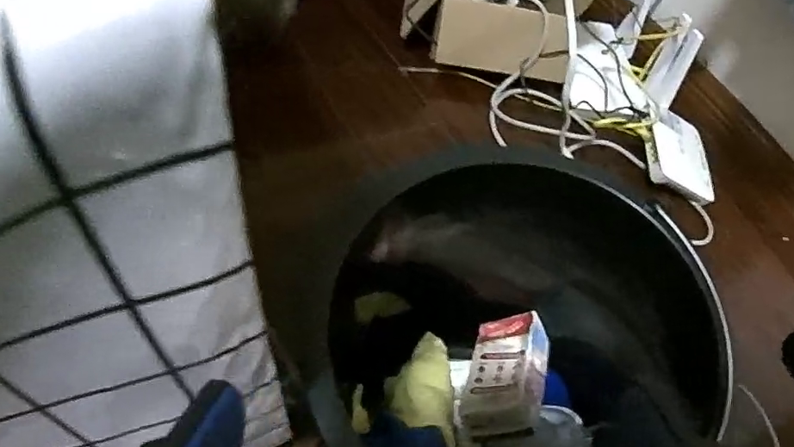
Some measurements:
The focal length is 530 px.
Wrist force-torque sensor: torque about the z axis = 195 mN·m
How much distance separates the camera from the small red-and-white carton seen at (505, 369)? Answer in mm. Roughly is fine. 397 mm
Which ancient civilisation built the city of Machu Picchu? The Inca civilisation
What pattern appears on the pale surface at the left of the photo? A grid of dark lines
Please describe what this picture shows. A round black bin containing a small carton, a yellowish item and other objects stands on a dark wooden floor, with a pale checked surface to the left and tangled cables, white electronic devices and cardboard behind it.
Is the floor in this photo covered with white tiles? No, it is dark brown wood.
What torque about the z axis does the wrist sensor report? The wrist sensor reports a torque of 195 mN·m about the z axis.
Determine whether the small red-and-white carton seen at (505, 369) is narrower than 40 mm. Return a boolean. False
